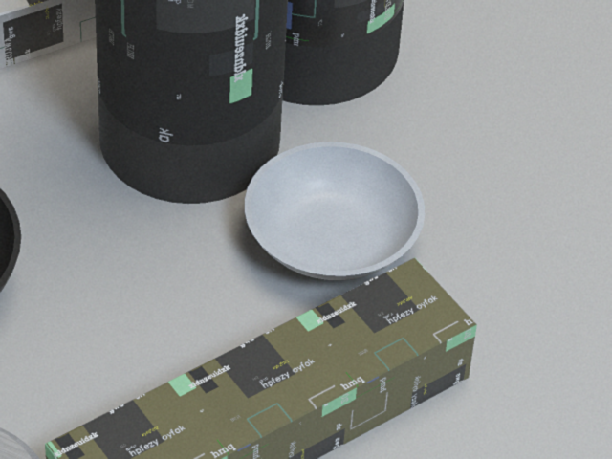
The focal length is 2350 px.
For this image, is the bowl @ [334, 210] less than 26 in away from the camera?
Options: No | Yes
No

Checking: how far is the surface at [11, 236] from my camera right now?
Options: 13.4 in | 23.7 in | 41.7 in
41.7 in

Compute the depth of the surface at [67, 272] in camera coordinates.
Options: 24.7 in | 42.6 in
42.6 in

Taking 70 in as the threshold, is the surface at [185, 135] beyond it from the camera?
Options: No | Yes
No

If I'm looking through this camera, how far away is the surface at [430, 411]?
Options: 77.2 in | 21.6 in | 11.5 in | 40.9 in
40.9 in

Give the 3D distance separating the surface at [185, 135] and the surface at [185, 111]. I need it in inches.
0.6 in

